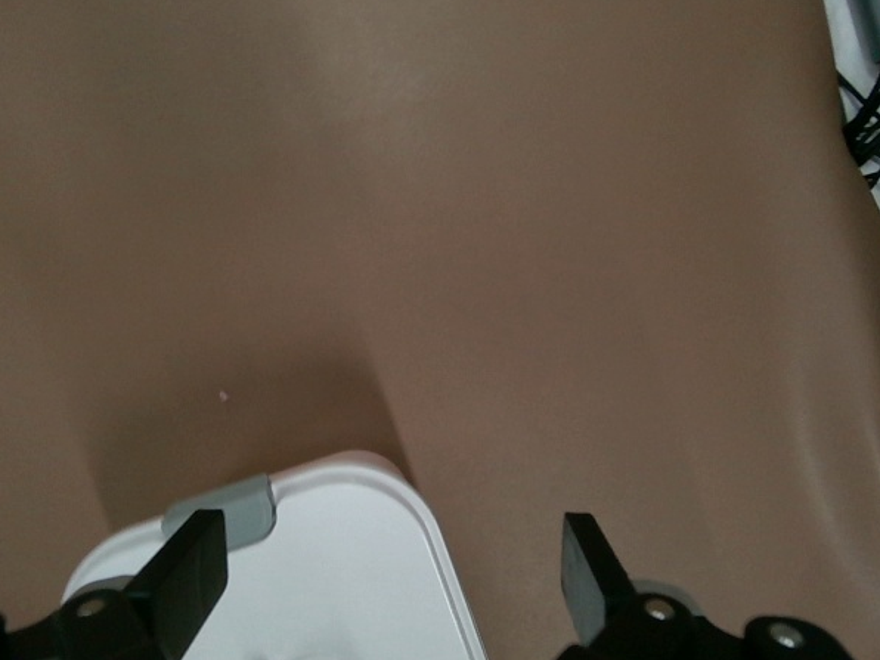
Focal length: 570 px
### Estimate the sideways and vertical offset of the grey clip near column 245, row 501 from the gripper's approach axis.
Shift 97mm left and 53mm down.

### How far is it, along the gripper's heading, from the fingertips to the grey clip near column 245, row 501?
The grey clip near column 245, row 501: 162mm.

